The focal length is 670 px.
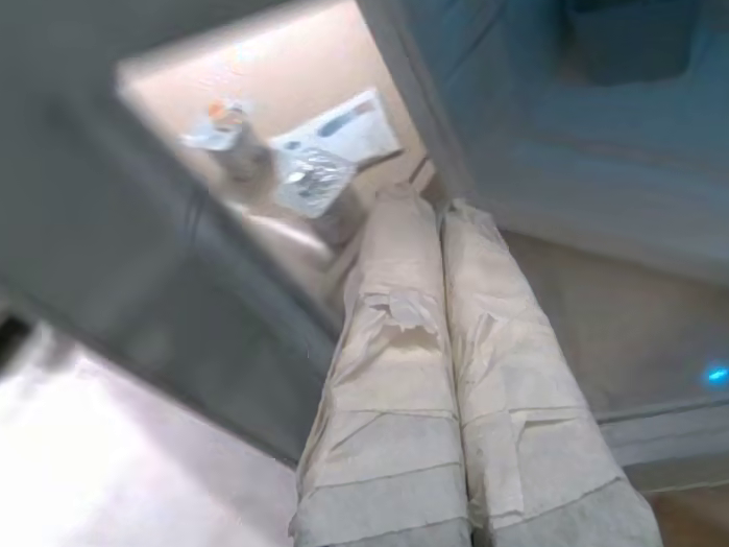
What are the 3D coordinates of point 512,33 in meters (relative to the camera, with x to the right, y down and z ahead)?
(0.103, -0.167, 0.472)

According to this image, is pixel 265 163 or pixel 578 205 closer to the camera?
pixel 578 205

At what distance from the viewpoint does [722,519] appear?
402 millimetres

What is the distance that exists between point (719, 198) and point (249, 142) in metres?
0.480

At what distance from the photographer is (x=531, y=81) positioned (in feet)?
1.695

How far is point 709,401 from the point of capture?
42.5 centimetres

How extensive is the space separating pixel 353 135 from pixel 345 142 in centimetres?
1.0

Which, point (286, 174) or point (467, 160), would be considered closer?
point (467, 160)

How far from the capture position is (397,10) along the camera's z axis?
38.0 cm

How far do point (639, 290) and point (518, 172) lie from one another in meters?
0.127

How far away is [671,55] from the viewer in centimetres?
48.9

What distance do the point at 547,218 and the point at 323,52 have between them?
1.338 feet

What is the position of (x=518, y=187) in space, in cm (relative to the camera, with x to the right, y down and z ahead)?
(11.7, -6.5, 51.6)

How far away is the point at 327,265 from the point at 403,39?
26.8cm

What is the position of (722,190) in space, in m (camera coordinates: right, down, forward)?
(0.239, -0.055, 0.449)

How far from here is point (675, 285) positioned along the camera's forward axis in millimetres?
451

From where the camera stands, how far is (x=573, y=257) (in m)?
0.489

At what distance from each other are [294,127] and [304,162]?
6.6 centimetres

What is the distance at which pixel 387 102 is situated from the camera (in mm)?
702

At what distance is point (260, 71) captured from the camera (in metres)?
0.815
